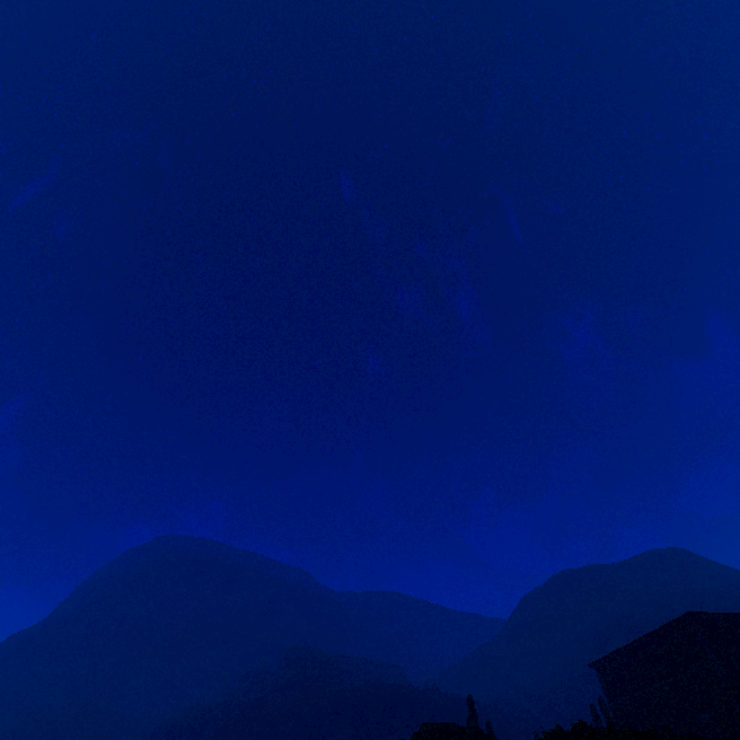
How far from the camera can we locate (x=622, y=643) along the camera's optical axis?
55972mm

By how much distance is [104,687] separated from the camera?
7017 cm

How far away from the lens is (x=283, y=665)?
58031 millimetres

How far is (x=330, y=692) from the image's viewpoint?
4976cm

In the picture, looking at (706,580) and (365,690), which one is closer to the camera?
(365,690)

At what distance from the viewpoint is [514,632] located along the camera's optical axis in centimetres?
6932

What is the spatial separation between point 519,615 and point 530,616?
5.92 m

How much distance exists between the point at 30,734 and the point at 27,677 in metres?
24.3

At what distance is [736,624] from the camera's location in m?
25.0

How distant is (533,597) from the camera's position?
76387mm

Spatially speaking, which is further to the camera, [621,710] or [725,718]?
[621,710]

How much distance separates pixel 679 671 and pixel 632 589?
44996 mm

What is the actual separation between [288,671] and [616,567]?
4717 centimetres

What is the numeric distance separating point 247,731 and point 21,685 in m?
47.9

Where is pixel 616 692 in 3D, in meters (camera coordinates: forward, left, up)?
(28.04, -13.33, -17.86)

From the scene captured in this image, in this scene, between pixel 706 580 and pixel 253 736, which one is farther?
pixel 706 580

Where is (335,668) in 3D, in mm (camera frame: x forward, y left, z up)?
(57643, 4449, -35961)

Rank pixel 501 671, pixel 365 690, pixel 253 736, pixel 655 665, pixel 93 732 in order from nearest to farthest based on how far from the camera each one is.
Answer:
pixel 655 665
pixel 253 736
pixel 365 690
pixel 93 732
pixel 501 671

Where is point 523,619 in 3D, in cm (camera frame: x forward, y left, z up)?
(7103, -2110, -3549)

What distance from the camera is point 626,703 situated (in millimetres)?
27359

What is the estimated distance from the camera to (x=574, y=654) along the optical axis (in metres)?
58.7

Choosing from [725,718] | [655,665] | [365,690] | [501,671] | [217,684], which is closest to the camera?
[725,718]

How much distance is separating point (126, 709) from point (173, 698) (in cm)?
647
